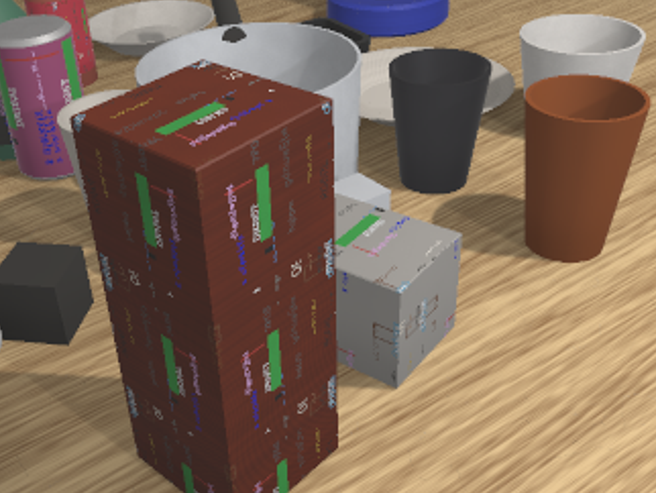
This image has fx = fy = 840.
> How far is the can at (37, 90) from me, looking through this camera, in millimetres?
628 millimeters.
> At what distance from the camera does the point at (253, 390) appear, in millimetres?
354 millimeters.
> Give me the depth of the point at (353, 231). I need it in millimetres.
479 millimeters.
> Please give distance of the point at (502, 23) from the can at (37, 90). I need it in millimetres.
535 millimeters.
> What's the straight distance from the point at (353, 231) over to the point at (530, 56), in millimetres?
275 millimeters.
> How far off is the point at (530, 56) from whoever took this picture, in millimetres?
671 millimeters.
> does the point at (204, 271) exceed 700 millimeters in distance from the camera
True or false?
False.
